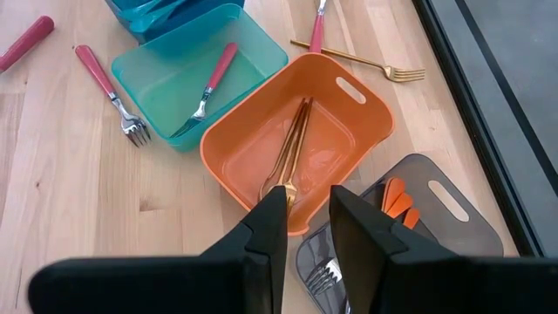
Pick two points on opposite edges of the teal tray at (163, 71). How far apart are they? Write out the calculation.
Real size ≈ 19.0 cm
Edge pixels: (144, 113), (249, 17)
Size in pixels = √((249 - 144)² + (113 - 17)²) = 142 px
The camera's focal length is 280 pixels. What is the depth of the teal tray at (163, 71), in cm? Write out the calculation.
Distance = focal length × real size / size in pixels = 280 × 19.0 / 142 = 37.5 cm
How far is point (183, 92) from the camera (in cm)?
39.1
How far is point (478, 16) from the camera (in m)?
1.906
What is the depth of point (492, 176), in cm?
40.3
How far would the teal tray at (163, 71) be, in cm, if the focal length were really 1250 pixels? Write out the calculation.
Distance = focal length × real size / size in pixels = 1250 × 19.0 / 142 = 167.3 cm
